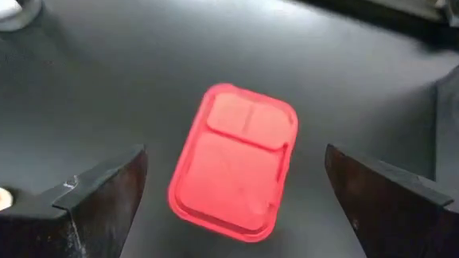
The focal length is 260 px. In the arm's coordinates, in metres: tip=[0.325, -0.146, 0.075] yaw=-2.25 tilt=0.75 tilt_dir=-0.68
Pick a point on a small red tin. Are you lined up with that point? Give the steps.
Small red tin: pixel (234, 160)
Where the gripper would land if it went straight down: (240, 160)
Error right in the image ≈ -0.003 m
Error up in the image ≈ 0.000 m
Image right, in the arm's axes = (cos(yaw), sin(yaw)) = (cos(-2.25), sin(-2.25)) = (-0.628, -0.778)
Image up, in the arm's axes = (-sin(yaw), cos(yaw)) = (0.778, -0.628)
Move = error right × image right + error up × image up = -0.003 × (-0.628, -0.778) + 0.000 × (0.778, -0.628) = (0.002, 0.002) m
New position = tip + move = (0.325, -0.146) + (0.002, 0.002) = (0.327, -0.144) m
Length of the move = √(0.002² + 0.002²) = 0.003 m
Lined up (within 0.02 m)? 0.003 < 0.02, so yes
